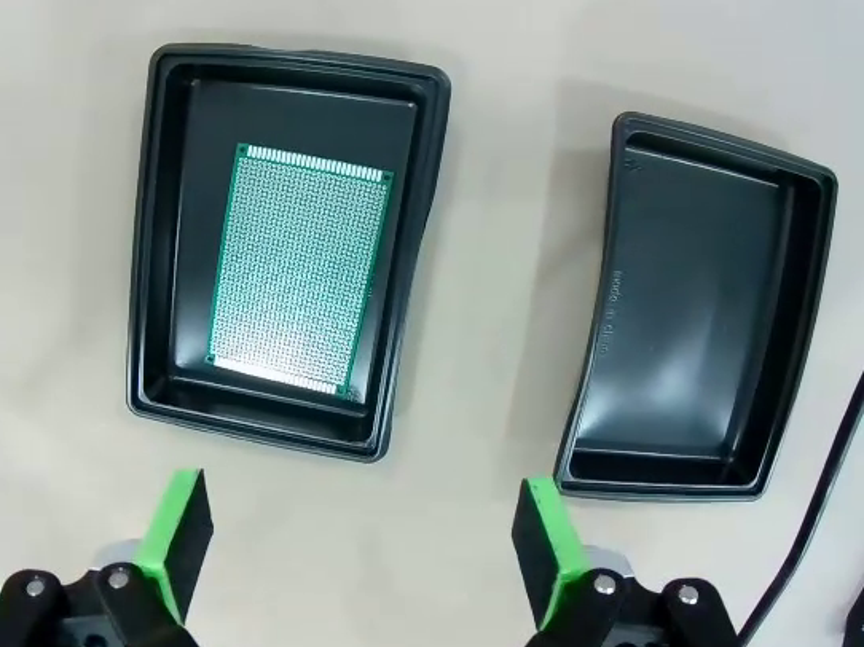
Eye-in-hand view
Prompt: will need to grip the BCB, how wide is it
Use cm. Tell me briefly.
Response: 7.9 centimeters

Prompt: Tell me the actual length of the BCB. Use cm. Tell me briefly.
Response: Roughly 12.0 centimeters at its longest.

